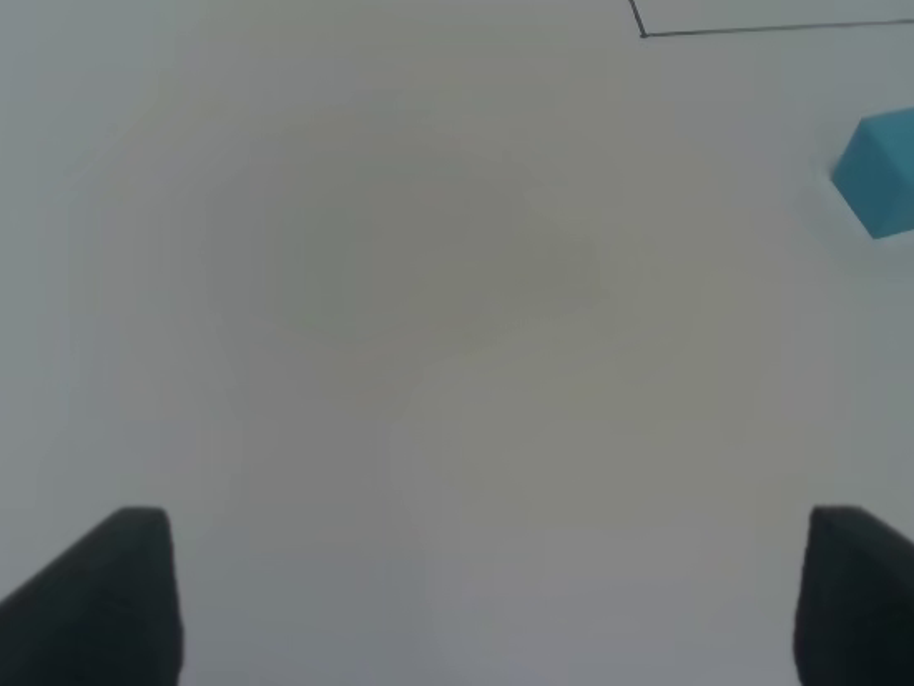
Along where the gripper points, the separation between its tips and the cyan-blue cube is 0.319 metres.
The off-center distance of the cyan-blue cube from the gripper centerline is 0.185 metres right.
